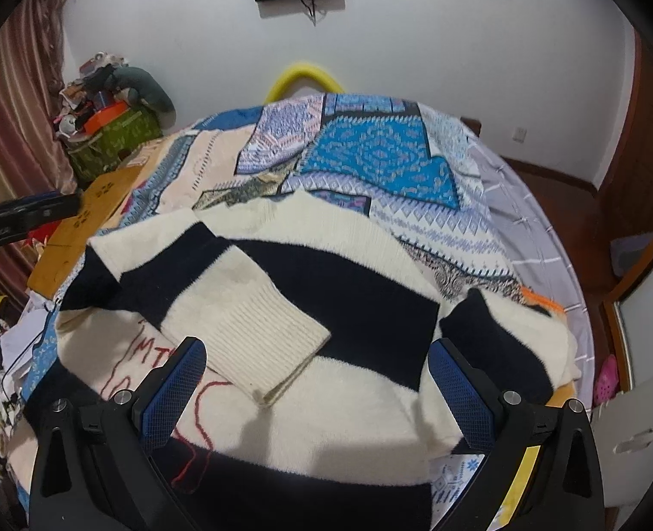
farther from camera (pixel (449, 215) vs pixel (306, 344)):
pixel (449, 215)
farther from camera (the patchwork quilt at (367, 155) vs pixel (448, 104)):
pixel (448, 104)
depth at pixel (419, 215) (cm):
34.6
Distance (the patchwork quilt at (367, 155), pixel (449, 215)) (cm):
18.3
